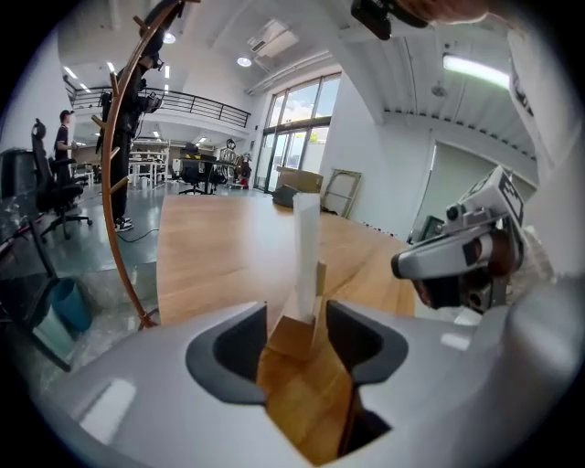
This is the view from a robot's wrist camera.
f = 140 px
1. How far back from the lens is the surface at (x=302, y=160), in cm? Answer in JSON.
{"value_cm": 400.3}
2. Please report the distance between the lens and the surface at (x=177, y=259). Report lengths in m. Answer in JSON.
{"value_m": 0.188}
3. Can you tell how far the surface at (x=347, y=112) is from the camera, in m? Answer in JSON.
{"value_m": 2.629}
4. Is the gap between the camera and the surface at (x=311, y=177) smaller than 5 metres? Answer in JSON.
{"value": true}
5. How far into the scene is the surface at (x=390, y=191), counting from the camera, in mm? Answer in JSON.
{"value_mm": 2392}
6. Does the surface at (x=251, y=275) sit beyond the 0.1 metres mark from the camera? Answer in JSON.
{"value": true}
